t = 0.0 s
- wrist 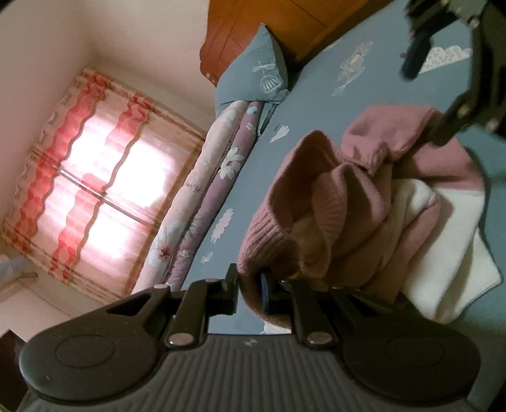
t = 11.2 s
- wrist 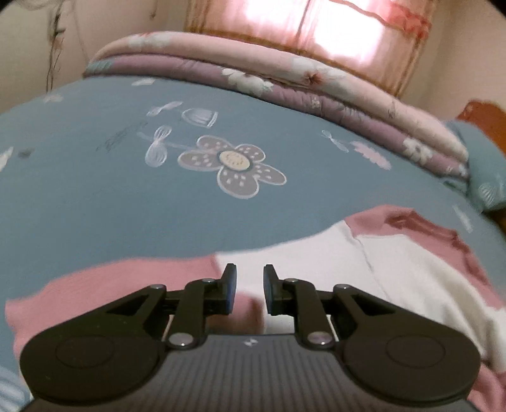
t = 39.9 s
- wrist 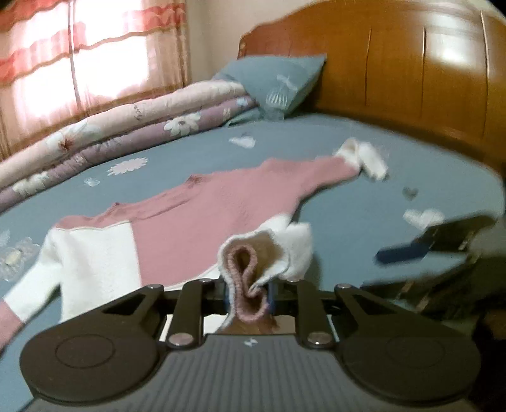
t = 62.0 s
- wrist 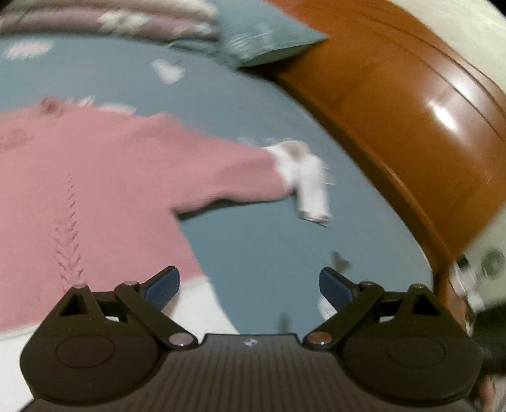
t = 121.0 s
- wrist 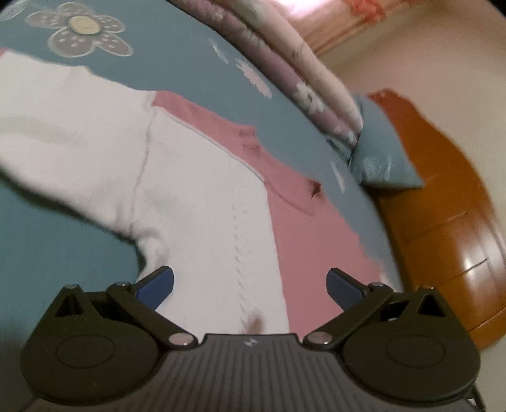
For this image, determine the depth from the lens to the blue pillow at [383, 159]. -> approximately 0.97m
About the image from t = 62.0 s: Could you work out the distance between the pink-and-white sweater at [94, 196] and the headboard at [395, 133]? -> approximately 0.78m
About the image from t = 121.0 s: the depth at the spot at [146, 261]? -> approximately 0.13m
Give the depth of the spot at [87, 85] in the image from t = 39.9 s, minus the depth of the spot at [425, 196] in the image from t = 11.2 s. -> 1.03m
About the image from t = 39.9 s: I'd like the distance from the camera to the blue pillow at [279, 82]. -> approximately 0.97m
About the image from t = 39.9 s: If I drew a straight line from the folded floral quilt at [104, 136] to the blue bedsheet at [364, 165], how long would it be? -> approximately 0.93m
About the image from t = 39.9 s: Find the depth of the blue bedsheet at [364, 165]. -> approximately 0.48m
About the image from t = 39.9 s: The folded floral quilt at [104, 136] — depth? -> approximately 0.79m
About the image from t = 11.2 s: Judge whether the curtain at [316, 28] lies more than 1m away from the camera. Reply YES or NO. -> YES
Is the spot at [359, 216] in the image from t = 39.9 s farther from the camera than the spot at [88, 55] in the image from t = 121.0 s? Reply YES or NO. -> YES
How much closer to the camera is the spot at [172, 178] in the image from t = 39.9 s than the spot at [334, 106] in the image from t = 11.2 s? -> 0.19m
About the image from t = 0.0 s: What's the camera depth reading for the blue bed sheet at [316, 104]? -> approximately 0.63m
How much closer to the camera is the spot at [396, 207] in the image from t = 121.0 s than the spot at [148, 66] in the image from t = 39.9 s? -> 0.81m
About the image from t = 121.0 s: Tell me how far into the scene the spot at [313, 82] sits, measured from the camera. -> approximately 0.79m
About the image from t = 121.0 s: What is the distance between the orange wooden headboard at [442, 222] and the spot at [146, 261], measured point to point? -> approximately 1.23m
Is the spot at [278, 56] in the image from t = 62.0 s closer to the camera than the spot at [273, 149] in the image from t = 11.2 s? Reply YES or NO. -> NO
